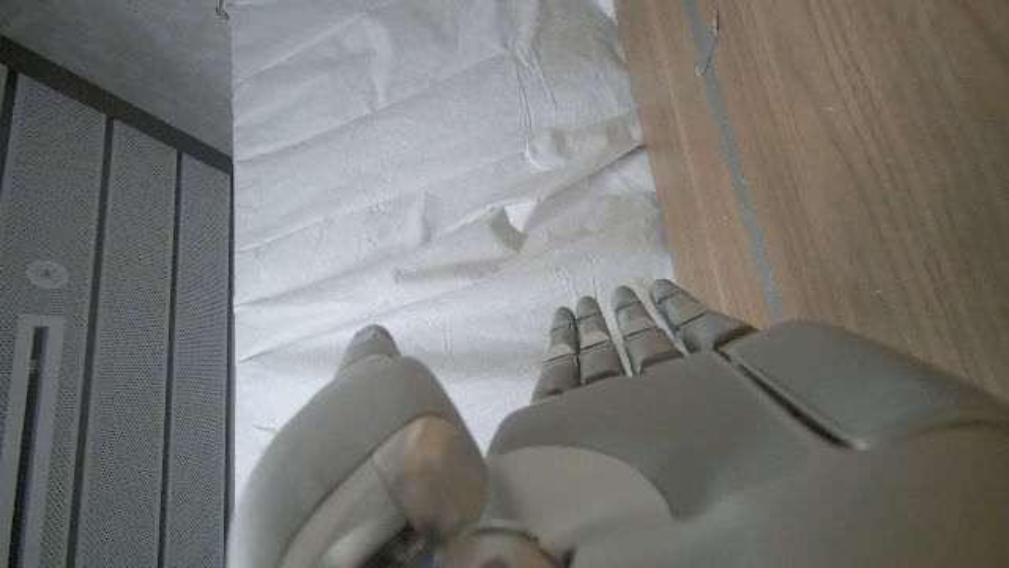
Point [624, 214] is 2.1 inches above the tabletop.
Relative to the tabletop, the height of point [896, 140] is 0.0 inches.
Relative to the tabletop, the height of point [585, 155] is 3.8 inches.
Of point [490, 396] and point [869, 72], point [869, 72] is lower.
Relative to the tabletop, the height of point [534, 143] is 7.1 inches.
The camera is 4.9 inches above the tabletop.
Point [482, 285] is 11.9 inches above the tabletop.
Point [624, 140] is 1.2 inches above the tabletop.
